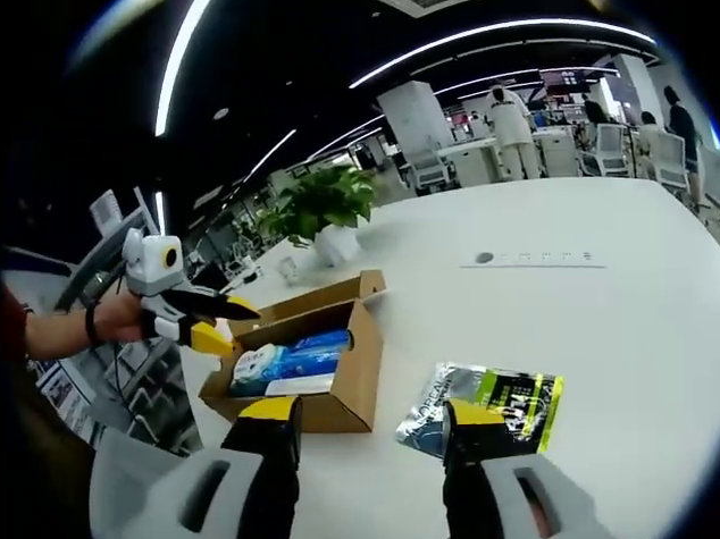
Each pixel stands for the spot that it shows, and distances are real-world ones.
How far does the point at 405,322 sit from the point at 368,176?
49.1 cm

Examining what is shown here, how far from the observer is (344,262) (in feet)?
2.445

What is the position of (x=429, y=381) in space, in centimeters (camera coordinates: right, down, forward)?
(8.4, 13.6, 26.0)

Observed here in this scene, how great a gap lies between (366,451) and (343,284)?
0.337 metres

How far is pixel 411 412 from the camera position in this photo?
0.232 m

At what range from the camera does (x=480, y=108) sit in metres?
4.562

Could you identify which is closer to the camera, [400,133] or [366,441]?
[366,441]

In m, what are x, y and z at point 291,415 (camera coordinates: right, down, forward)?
(-0.029, 0.060, 0.083)

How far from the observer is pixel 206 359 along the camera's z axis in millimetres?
629

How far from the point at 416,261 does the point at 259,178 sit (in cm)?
630.1

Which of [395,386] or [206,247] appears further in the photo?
[206,247]

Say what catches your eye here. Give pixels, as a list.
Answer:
- worktop (609, 327)
- foil pouch (486, 404)

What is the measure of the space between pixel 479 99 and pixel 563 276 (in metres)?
6.664

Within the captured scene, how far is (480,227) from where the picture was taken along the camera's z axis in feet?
1.788

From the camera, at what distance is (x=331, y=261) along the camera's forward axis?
760 millimetres

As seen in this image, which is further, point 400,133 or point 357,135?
point 357,135

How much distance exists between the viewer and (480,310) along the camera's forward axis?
0.320 m

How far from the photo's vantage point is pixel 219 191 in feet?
16.609
